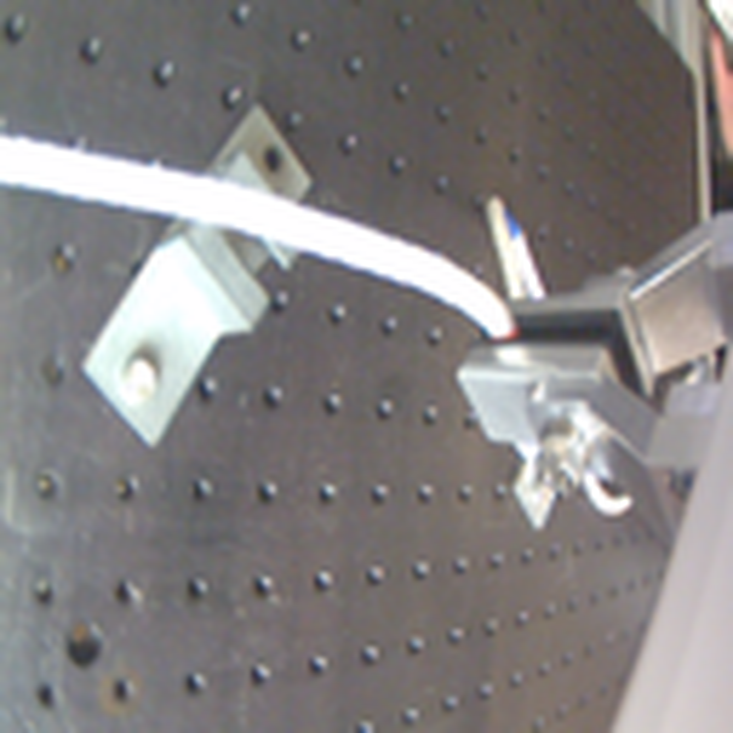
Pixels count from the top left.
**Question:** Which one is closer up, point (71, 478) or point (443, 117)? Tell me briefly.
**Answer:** Point (71, 478), it seems.

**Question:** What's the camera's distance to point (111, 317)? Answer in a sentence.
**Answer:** Its depth is about 17.2 cm.

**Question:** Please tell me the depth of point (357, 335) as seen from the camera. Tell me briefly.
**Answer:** Somewhere near 22.8 cm.

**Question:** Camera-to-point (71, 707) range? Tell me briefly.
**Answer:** 16.2 cm or so.

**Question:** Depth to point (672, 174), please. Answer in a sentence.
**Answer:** It's roughly 40.5 cm from the lens.

